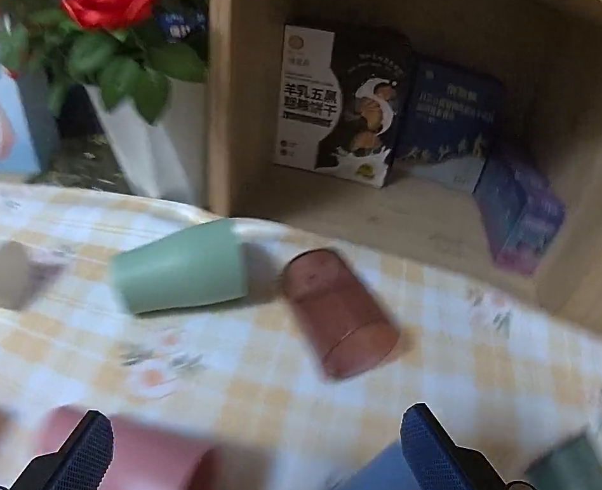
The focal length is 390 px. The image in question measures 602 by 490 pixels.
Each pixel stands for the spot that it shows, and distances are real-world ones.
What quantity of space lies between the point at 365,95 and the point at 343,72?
0.042 meters

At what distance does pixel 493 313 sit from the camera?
394 mm

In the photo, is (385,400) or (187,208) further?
(187,208)

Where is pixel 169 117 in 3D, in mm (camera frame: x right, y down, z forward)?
(-127, -132, 366)

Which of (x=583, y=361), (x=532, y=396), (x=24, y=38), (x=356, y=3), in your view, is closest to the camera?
(x=24, y=38)

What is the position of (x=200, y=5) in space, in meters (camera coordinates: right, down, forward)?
(-0.085, -0.234, 0.318)

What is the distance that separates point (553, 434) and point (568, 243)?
0.238 m

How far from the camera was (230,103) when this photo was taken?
341 millimetres

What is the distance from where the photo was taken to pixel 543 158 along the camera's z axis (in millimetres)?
514

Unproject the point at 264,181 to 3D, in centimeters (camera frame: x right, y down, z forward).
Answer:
(-5.1, -9.2, 56.2)

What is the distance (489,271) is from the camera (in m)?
0.489

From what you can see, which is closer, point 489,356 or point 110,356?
point 110,356

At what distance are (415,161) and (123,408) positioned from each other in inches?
21.97

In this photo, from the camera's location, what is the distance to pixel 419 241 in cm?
50.9

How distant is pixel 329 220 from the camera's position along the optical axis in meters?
0.513

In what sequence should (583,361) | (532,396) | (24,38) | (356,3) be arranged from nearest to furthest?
(24,38)
(532,396)
(583,361)
(356,3)

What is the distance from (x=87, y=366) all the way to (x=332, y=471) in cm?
21.3

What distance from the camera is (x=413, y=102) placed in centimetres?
56.4

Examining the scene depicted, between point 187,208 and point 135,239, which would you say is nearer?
point 135,239

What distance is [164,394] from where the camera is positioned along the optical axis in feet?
0.892

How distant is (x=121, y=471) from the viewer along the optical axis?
0.167 meters

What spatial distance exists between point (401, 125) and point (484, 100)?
0.149 metres

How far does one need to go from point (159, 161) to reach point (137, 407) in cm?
26.3
